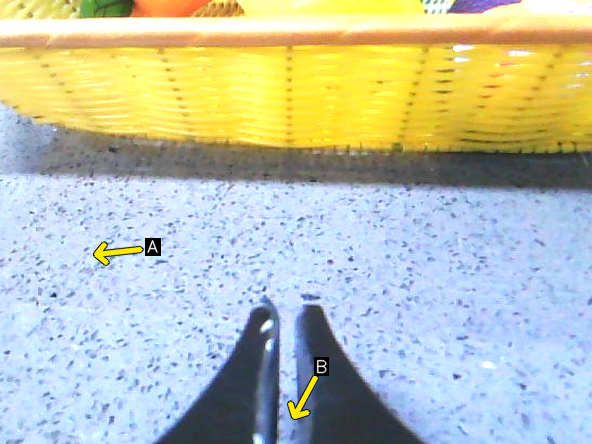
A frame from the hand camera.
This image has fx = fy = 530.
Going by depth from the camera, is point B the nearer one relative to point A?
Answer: yes
